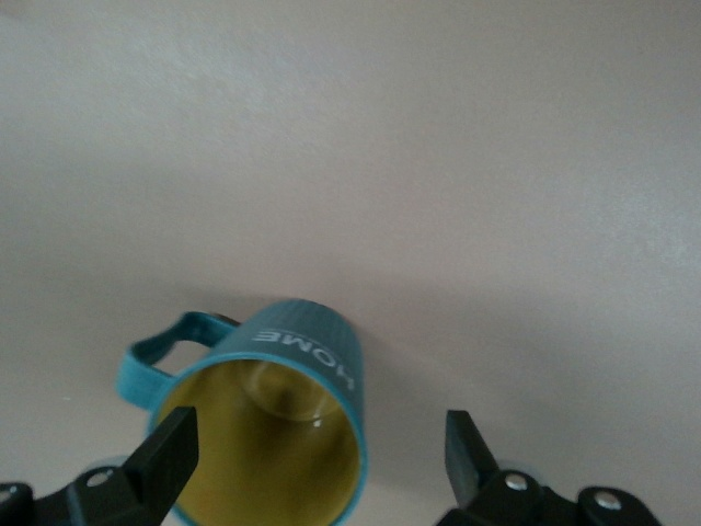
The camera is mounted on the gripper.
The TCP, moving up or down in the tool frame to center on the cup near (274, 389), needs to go 24 millimetres down.
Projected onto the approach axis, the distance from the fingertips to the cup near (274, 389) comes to 85 millimetres.
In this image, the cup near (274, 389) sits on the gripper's left.
